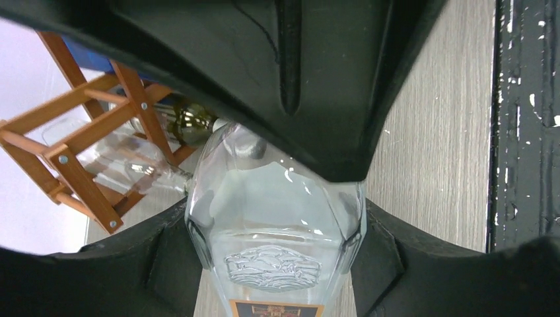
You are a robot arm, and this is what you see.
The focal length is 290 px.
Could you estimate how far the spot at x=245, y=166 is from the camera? Looks like 8.9 cm.
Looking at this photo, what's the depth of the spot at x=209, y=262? The spot at x=209, y=262 sits about 10.6 cm away.
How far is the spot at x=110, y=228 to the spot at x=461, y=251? roughly 37.3 cm
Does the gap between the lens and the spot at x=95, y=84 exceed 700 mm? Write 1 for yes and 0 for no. 0
